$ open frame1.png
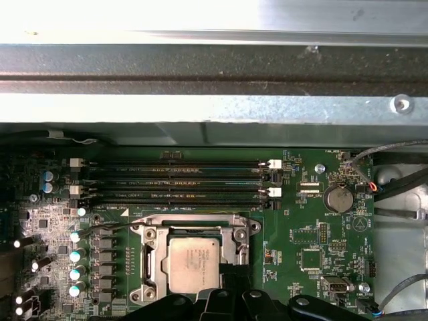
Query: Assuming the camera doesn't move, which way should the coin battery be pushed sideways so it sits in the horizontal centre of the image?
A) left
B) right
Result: A) left
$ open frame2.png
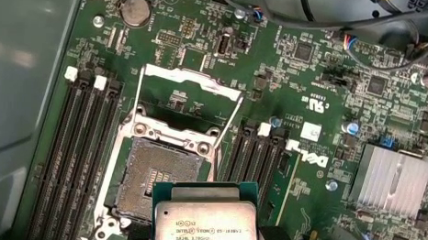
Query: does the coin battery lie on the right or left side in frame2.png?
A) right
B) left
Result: B) left
